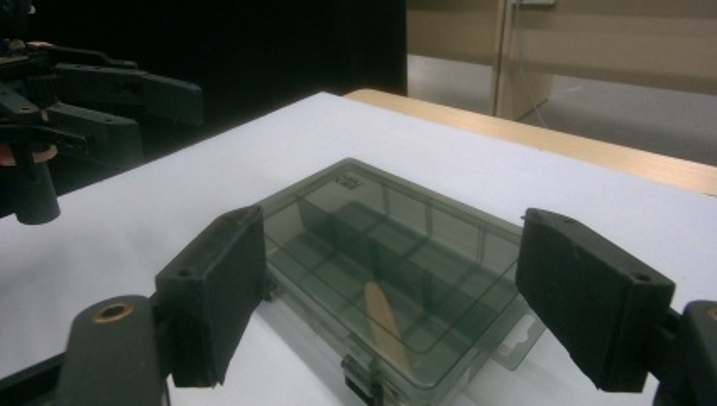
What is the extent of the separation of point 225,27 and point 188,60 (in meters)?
0.130

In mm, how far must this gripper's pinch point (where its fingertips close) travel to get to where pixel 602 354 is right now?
61

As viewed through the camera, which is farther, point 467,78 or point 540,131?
point 467,78

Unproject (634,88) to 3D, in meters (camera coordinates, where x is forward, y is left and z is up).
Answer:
(2.038, -1.548, 0.639)

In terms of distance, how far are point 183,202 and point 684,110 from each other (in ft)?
7.493

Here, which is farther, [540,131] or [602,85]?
[602,85]

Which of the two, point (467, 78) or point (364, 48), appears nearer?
point (364, 48)

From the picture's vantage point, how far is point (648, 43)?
1252 mm

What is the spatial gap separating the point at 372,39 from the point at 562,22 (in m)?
0.751

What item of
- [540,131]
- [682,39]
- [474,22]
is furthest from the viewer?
[474,22]

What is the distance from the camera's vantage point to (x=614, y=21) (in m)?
1.289

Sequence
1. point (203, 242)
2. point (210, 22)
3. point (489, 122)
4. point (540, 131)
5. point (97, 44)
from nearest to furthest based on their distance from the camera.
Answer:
point (203, 242) → point (540, 131) → point (489, 122) → point (97, 44) → point (210, 22)

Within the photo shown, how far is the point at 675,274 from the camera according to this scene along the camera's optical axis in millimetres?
252

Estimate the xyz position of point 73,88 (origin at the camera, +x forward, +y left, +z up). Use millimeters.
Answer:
(227, 177, 71)

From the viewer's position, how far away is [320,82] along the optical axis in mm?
1195

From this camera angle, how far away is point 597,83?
7.065 feet

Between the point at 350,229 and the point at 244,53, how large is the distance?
880 millimetres

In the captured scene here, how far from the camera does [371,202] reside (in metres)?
0.356

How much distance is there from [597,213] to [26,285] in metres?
0.504

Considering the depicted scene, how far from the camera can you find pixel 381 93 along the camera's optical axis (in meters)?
0.675

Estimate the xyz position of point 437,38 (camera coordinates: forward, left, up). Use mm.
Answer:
(1821, -393, 820)

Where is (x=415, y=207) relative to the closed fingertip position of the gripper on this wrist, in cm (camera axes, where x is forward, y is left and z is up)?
(19.7, -3.9, 0.3)

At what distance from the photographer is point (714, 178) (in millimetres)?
363

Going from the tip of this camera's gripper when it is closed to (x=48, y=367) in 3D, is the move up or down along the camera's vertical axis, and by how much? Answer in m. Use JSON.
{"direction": "down", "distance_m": 0.019}

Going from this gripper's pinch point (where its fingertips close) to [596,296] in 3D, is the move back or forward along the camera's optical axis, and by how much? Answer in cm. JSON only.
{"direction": "back", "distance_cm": 4.0}

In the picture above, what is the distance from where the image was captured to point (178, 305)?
0.205 feet

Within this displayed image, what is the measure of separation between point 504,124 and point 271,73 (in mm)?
760
